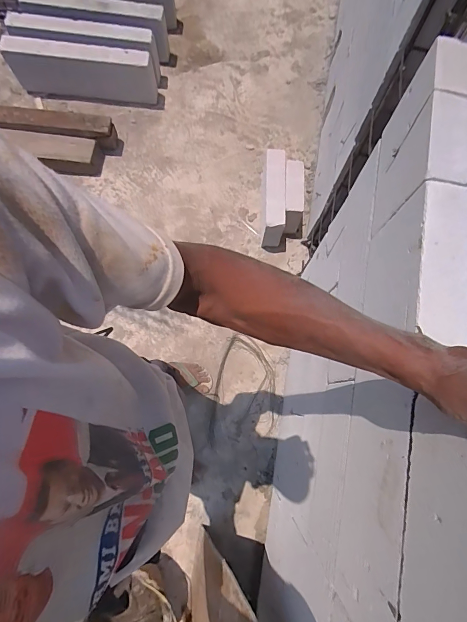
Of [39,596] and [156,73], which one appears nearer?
[39,596]

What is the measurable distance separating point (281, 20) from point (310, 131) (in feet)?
1.80

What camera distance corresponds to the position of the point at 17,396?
194 millimetres

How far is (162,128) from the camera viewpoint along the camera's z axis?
1600 millimetres

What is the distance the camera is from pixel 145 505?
0.36 meters

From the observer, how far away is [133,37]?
4.829 ft

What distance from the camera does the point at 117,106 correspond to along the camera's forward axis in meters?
1.61

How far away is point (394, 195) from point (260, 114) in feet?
4.00

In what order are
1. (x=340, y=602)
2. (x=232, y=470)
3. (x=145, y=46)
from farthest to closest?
1. (x=145, y=46)
2. (x=232, y=470)
3. (x=340, y=602)

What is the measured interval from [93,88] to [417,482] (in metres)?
1.80

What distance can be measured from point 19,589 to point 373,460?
0.41m

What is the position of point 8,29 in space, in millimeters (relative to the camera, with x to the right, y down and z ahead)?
(-870, -1087, 1476)

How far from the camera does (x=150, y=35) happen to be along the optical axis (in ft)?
4.77

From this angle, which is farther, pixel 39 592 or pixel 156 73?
pixel 156 73

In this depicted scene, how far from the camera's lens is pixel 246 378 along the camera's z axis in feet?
4.48

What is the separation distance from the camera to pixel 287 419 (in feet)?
4.30

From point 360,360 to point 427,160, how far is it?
344 mm

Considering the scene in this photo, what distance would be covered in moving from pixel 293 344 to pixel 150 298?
14.3 centimetres

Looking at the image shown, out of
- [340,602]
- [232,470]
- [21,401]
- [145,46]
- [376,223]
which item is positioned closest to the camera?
[21,401]

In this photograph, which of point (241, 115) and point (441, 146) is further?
point (241, 115)

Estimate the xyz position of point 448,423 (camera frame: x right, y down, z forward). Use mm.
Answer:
(209, 110, 328)

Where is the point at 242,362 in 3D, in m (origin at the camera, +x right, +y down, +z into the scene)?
(0.037, 0.209, 1.377)

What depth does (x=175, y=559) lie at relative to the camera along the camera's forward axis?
120.3 cm
